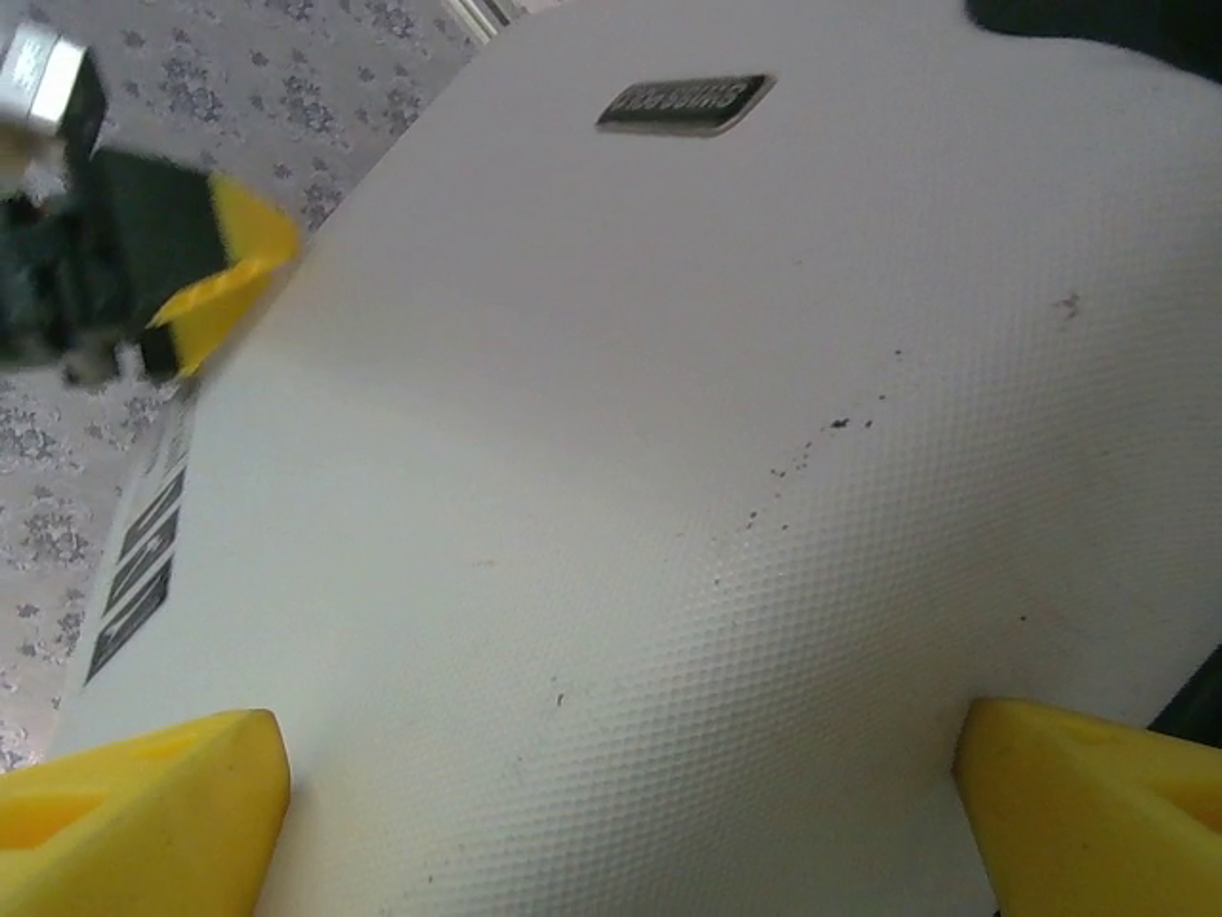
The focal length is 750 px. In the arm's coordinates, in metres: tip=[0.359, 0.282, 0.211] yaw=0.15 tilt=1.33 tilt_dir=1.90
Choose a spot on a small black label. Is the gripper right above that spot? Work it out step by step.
Small black label: pixel (686, 100)
Spot straight below the gripper: (621, 741)
Error right in the image ≈ 0.037 m
Error up in the image ≈ 0.124 m
Image right, in the arm's axes = (cos(yaw), sin(yaw)) = (cos(0.15), sin(0.15)) = (0.989, 0.149)
Image up, in the arm's axes = (-sin(yaw), cos(yaw)) = (-0.149, 0.989)
Move = error right × image right + error up × image up = 0.037 × (0.989, 0.149) + 0.124 × (-0.149, 0.989) = (0.018, 0.128) m
New position = tip + move = (0.359, 0.282) + (0.018, 0.128) = (0.377, 0.410) m
Distance to move = √(0.018² + 0.128²) = 0.129 m
Lined up (within 0.02 m)? 0.129 ≥ 0.02, so no
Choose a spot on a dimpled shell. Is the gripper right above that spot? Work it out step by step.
Dimpled shell: pixel (669, 383)
Spot straight below the gripper: (621, 741)
Error right in the image ≈ 0.023 m
Error up in the image ≈ 0.038 m
Image right, in the arm's axes = (cos(yaw), sin(yaw)) = (cos(0.15), sin(0.15)) = (0.989, 0.149)
Image up, in the arm's axes = (-sin(yaw), cos(yaw)) = (-0.149, 0.989)
Move = error right × image right + error up × image up = 0.023 × (0.989, 0.149) + 0.038 × (-0.149, 0.989) = (0.017, 0.041) m
New position = tip + move = (0.359, 0.282) + (0.017, 0.041) = (0.376, 0.323) m
Distance to move = √(0.017² + 0.041²) = 0.044 m
Lined up (within 0.02 m)? 0.044 ≥ 0.02, so no
